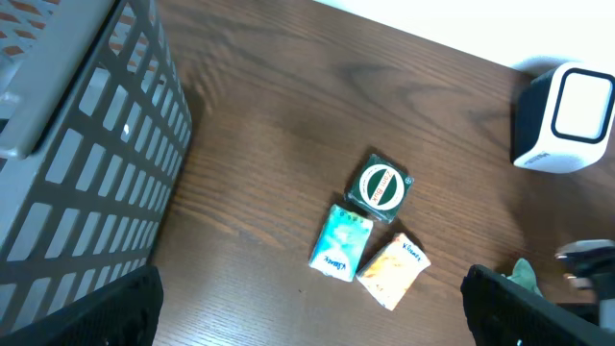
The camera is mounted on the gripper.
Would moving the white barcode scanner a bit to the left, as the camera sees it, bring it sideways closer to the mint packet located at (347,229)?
yes
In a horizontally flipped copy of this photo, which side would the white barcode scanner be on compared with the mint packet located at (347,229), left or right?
left
